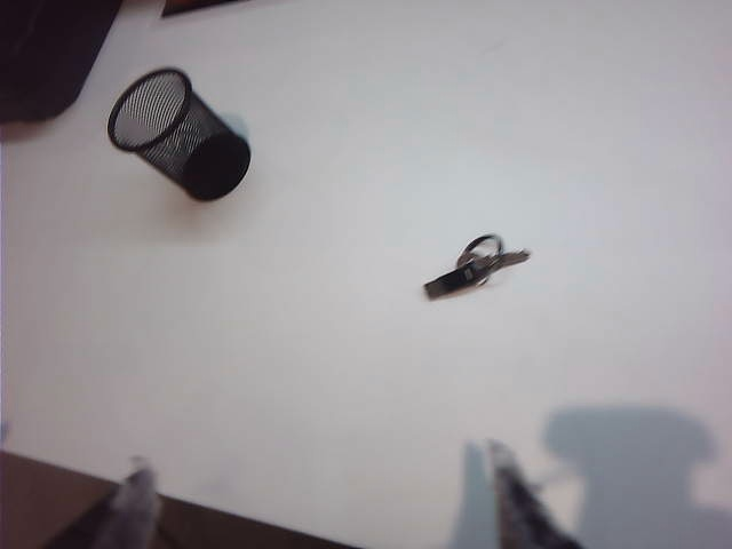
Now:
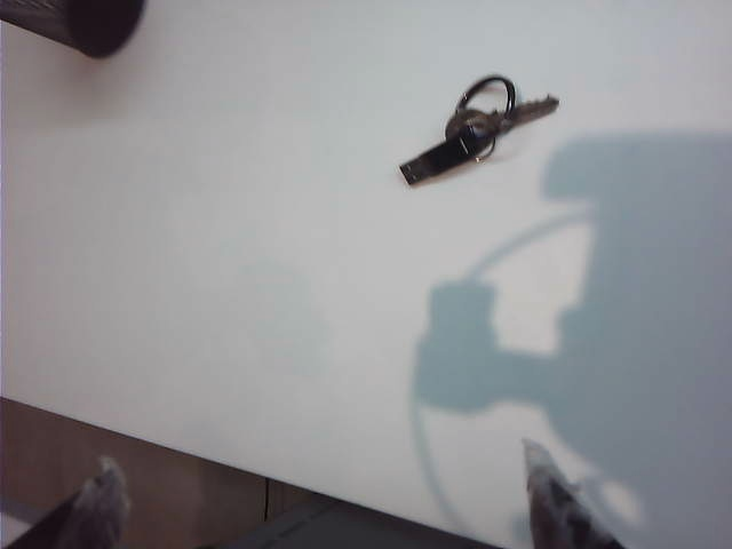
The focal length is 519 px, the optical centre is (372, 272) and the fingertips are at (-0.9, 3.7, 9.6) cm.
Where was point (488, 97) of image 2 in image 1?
[485, 247]
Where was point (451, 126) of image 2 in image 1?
[460, 261]
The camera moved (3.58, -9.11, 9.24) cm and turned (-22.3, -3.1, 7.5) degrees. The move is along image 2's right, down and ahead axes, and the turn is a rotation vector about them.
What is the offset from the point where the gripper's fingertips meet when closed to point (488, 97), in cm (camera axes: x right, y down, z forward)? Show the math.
Match in image 1: (485, 247)
Lens distortion: small
Corrected for the turn = (485, 247) rotated by (22.3, 3.1, -7.5) degrees = (510, 9)
Disparity in y = 9 - 97 = -88 px
Pixels from centre = 9 - 272 = -263 px
Depth = (focal length * move down - pixels from centre * move ahead) / disparity = (519 * (-9.11) - (-263) * 9.24) / (-88) = (-4728.09 - (-2430.12)) / (-88) = -2297.97 / (-88) = 26.1 cm
Right of the camera = (x - centre x) * depth / focal length = (488 - 372) * 26.1 / 519 = 5.8 cm
Down from the camera = (y - centre y) * depth / focal length = (97 - 272) * 26.1 / 519 = -8.8 cm
Offset = (right, down, depth) - fingertips = (5.8, -8.8, 26.1) - (-0.9, 3.7, 9.6) = (6.7, -12.5, 16.5) cm
Between the fingers? no
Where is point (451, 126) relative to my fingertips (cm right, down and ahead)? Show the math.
Match in image 1: (460, 261)
Lens distortion: small
Corrected for the turn = (460, 261) rotated by (22.3, 3.1, -7.5) degrees = (483, 30)
Disparity in y = 30 - 126 = -96 px
Pixels from centre = 30 - 272 = -242 px
Depth = (focal length * move down - pixels from centre * move ahead) / disparity = (519 * (-9.11) - (-242) * 9.24) / (-96) = (-4728.09 - (-2236.08)) / (-96) = -2492.01 / (-96) = 26.0 cm
Right of the camera = (x - centre x) * depth / focal length = (451 - 372) * 26.0 / 519 = 4.0 cm
Down from the camera = (y - centre y) * depth / focal length = (126 - 272) * 26.0 / 519 = -7.3 cm
Offset = (right, down, depth) - fingertips = (4.0, -7.3, 26.0) - (-0.9, 3.7, 9.6) = (4.9, -11.0, 16.4) cm
Between the fingers? no
